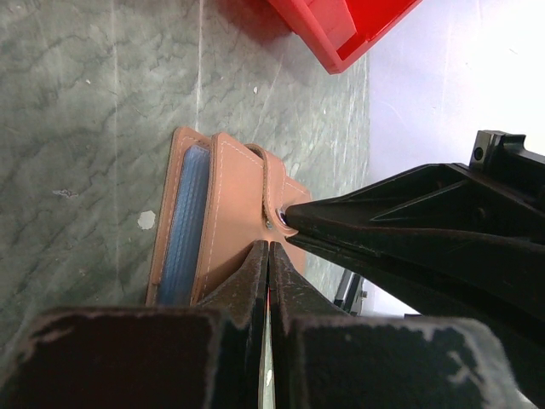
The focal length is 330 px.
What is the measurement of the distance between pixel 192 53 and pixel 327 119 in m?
0.198

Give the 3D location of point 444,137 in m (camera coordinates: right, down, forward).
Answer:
(0.283, -0.113, 0.543)

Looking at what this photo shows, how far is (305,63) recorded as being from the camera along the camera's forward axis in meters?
0.244

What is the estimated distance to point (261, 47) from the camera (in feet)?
0.591

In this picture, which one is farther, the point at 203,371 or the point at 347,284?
the point at 347,284

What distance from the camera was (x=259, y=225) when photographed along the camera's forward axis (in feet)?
0.486

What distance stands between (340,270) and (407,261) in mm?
291

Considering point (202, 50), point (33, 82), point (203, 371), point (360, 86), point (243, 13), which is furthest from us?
point (360, 86)

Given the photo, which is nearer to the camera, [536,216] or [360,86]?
[536,216]

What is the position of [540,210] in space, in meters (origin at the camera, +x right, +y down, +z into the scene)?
(0.089, 0.001, 0.110)

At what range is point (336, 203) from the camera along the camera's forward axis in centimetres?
15.9

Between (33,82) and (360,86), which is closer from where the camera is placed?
(33,82)

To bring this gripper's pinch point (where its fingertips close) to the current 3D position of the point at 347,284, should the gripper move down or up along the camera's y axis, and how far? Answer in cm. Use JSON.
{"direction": "down", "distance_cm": 8.5}

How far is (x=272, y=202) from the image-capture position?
0.155 metres

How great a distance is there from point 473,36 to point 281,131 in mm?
426

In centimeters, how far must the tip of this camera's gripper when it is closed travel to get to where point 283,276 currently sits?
5.0

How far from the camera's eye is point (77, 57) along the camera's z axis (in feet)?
0.284

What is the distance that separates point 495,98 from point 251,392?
0.577 metres

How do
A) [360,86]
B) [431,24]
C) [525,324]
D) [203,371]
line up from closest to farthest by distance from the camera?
[203,371] → [525,324] → [360,86] → [431,24]

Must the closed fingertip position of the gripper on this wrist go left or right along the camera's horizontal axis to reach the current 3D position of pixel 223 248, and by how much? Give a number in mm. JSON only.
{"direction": "left", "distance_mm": 19}

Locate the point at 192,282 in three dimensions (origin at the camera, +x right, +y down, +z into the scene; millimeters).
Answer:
(-28, 27, 117)

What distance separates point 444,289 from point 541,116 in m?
0.516

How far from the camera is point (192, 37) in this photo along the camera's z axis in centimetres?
12.7

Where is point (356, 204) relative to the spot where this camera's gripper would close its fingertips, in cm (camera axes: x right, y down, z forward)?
(3.9, -2.0, 0.9)

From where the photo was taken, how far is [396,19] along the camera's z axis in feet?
0.633

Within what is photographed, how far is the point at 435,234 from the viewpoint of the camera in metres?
0.115

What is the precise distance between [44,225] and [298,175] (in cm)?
18.4
